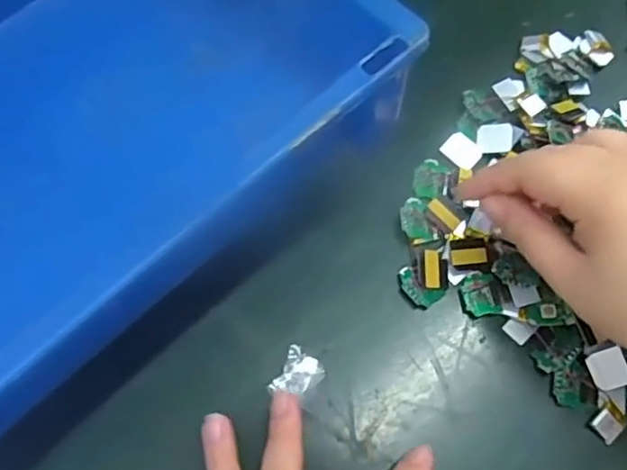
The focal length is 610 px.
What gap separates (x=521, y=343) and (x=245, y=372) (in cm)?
14.9

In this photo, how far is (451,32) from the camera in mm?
408

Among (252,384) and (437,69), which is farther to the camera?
(437,69)

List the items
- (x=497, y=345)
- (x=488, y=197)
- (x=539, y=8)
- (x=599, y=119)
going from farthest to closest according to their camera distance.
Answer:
(x=539, y=8) > (x=599, y=119) > (x=497, y=345) > (x=488, y=197)

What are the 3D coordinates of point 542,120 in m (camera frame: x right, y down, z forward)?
(0.141, -0.070, 0.375)

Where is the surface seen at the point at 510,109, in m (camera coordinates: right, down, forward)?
(0.123, -0.079, 0.382)

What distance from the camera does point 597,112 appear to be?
379 millimetres

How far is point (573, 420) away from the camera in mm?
316

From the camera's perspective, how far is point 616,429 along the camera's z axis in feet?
1.021

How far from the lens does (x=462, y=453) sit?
31.9cm

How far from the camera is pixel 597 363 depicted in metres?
0.319

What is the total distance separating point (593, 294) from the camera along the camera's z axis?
269mm

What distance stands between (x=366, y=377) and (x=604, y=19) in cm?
29.8

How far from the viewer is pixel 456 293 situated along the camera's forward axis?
0.341m

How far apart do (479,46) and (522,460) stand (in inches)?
10.14

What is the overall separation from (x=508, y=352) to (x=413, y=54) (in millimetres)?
171

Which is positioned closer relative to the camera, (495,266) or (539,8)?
(495,266)

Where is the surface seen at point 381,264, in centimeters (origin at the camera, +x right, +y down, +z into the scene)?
(3.8, 1.7, 34.6)

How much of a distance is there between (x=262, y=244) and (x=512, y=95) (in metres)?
0.185

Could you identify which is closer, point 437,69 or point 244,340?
point 244,340

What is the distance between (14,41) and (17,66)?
1.7cm

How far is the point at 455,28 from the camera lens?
0.409 metres

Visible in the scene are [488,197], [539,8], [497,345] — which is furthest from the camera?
[539,8]
